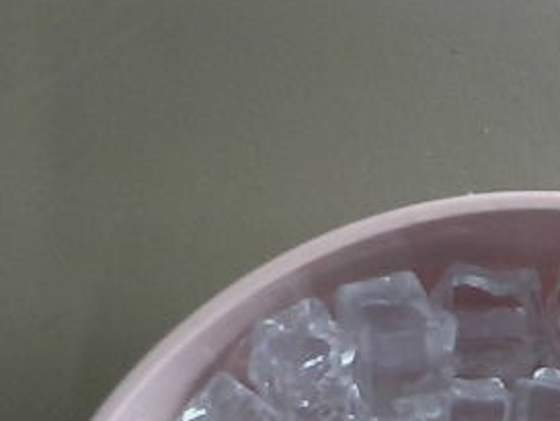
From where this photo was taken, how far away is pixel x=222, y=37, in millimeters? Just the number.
271
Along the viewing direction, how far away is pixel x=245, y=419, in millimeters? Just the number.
216
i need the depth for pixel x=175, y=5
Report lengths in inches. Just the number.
10.7
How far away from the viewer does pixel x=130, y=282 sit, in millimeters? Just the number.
273
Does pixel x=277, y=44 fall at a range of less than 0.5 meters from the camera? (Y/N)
Y.
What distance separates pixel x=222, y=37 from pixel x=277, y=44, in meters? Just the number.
0.016
